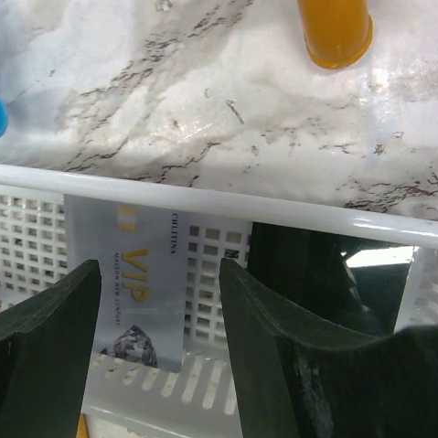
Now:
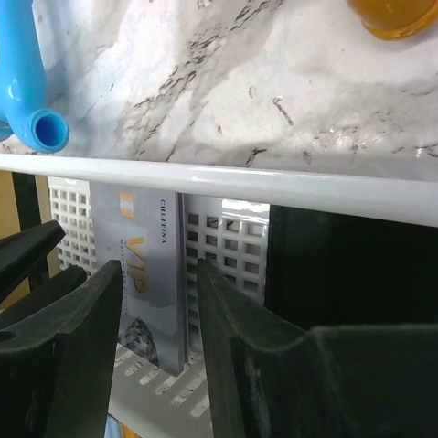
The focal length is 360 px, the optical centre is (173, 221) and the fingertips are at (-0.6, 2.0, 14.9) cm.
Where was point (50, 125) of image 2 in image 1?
out of view
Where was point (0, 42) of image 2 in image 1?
out of view
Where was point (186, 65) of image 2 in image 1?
[142, 61]
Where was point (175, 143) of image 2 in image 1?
[128, 134]
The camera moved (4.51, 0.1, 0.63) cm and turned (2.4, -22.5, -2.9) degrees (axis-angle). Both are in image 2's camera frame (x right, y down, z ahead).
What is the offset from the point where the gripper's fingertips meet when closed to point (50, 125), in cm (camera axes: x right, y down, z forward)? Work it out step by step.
In image 1: out of view, so can't triangulate
Depth by eye: about 16.8 cm
Right of the camera = (x - centre x) * depth / focal length = (50 - 173) * 16.8 / 360 = -5.7 cm
Down from the camera = (y - centre y) * depth / focal length = (125 - 221) * 16.8 / 360 = -4.5 cm
From the fingertips = (right, down, depth) - fingertips = (-5.7, -4.5, 16.8) - (-0.6, 2.0, 14.9) = (-5.1, -6.5, 1.9) cm
Between the fingers? no
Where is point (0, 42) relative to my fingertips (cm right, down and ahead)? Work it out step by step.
In image 1: out of view, so can't triangulate
Depth by eye: about 17.1 cm
Right of the camera = (x - centre x) * depth / focal length = (0 - 173) * 17.1 / 360 = -8.2 cm
Down from the camera = (y - centre y) * depth / focal length = (42 - 221) * 17.1 / 360 = -8.5 cm
From the fingertips = (right, down, depth) - fingertips = (-8.2, -8.5, 17.1) - (-0.6, 2.0, 14.9) = (-7.6, -10.5, 2.2) cm
Between the fingers? no
